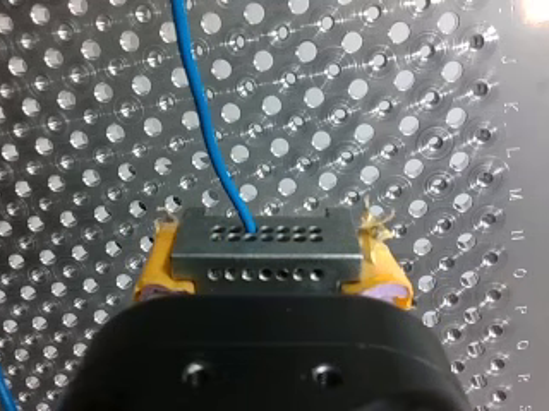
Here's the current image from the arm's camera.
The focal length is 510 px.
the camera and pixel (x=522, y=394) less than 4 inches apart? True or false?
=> False.
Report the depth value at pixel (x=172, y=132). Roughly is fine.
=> 10 inches.
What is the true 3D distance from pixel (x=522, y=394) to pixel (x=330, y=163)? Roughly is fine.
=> 6 inches.
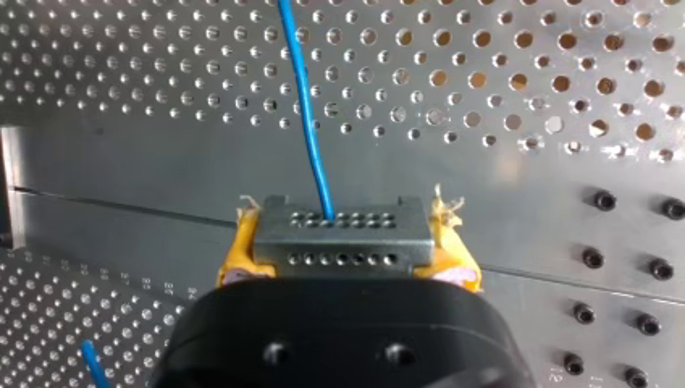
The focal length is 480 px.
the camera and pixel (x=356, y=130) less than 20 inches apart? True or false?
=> True.
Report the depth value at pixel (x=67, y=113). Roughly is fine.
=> 14 inches.
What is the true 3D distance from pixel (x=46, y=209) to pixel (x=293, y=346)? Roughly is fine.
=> 15 inches.
